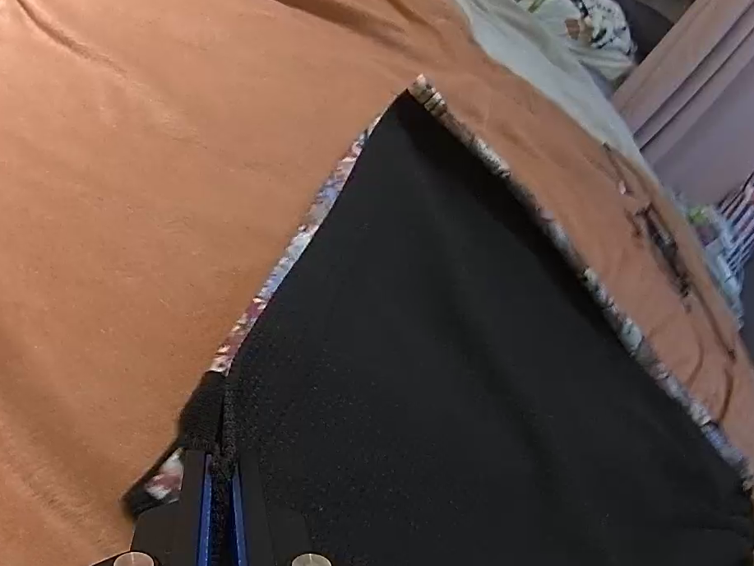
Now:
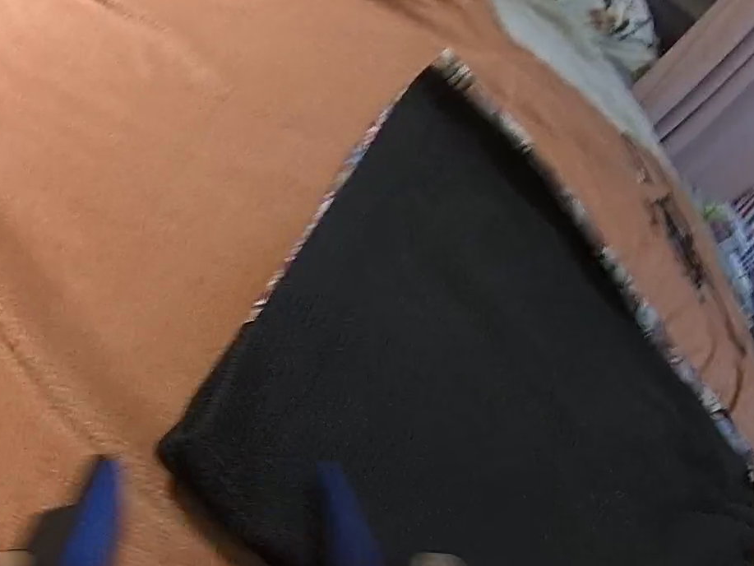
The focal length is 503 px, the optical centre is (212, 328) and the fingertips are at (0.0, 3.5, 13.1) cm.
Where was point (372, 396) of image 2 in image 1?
[339, 444]
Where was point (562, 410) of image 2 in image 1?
[542, 442]
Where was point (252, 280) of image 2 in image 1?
[213, 332]
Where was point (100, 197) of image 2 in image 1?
[61, 252]
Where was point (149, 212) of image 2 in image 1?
[110, 266]
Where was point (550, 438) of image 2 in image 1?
[529, 472]
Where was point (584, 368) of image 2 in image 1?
[564, 396]
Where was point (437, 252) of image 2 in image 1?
[407, 290]
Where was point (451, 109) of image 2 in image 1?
[426, 136]
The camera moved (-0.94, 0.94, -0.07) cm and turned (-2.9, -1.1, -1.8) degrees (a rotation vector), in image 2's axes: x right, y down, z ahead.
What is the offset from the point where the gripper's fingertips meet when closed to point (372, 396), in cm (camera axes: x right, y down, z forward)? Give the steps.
In image 1: (339, 444)
Lens distortion: small
With the camera's turn undone = (339, 444) rotated by (2.9, 1.1, 1.8) degrees = (345, 422)
Shift in x = 345 − 372 = -27 px
Pixels from centre = 345 − 212 = 133 px
Depth = (focal length × move right − pixels from centre × move ahead) ÷ shift = (503 × (-0.94) − 133 × (-0.07)) ÷ (-27) = (-472.82 − (-9.31)) ÷ (-27) = -463.51 ÷ (-27) = 17.2 cm
Right of the camera ≈ 5.7 cm
Down from the camera ≈ 2.4 cm
From the fingertips = (right, down, depth) − fingertips = (5.7, 2.4, 17.2) − (0.0, 3.5, 13.1) = (5.7, -1.1, 4.1) cm
Would the fingertips close on that exact spot? no
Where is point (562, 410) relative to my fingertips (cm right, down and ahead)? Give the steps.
In image 1: (542, 442)
Lens distortion: too large to triangulate
Depth by eye ≈ 20.1 cm
Right of the camera ≈ 17.2 cm
Down from the camera ≈ 4.0 cm
From the fingertips = (right, down, depth) − fingertips = (17.2, 4.0, 20.1) − (0.0, 3.5, 13.1) = (17.2, 0.5, 7.0) cm
Would the fingertips close on that exact spot? no
